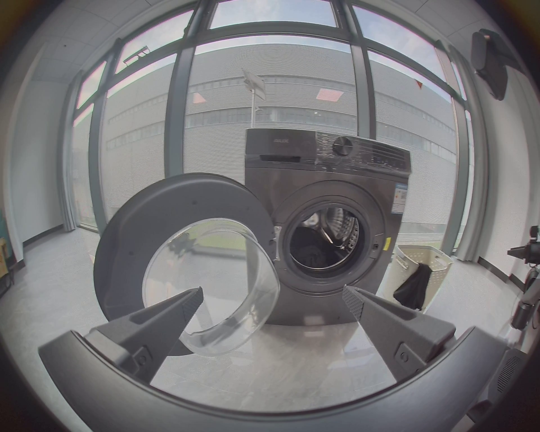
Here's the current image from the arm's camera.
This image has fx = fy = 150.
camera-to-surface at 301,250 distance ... 0.682 metres
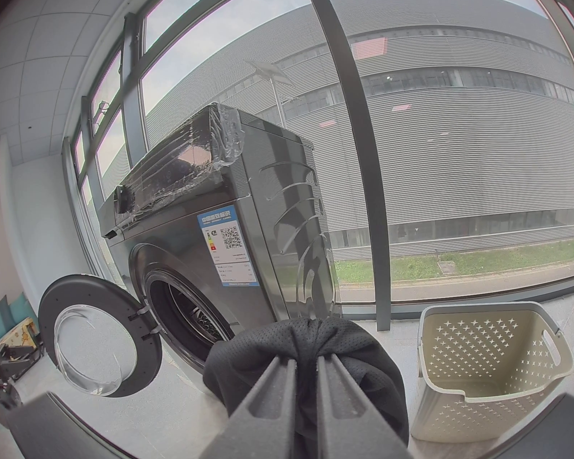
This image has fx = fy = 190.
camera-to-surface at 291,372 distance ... 0.062 metres
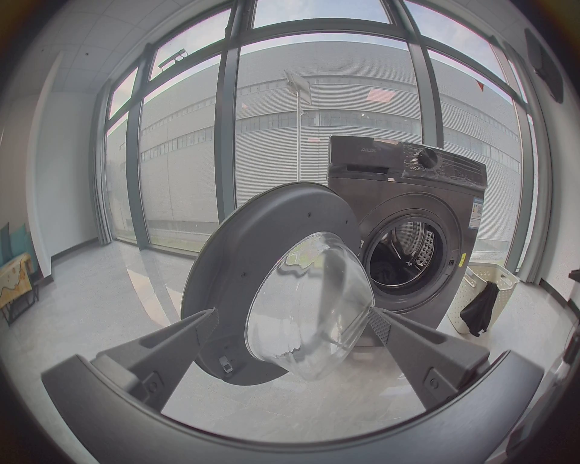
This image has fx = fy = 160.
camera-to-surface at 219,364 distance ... 0.185 metres
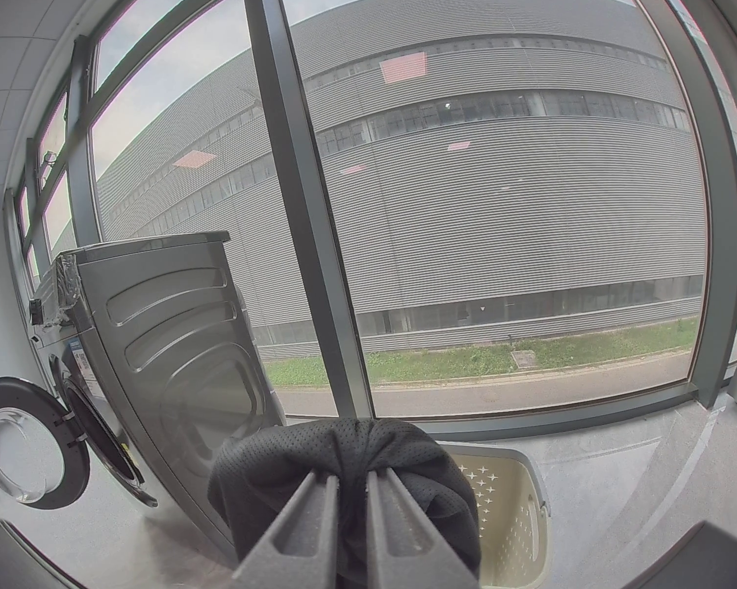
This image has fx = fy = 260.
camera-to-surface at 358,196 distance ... 0.698 metres
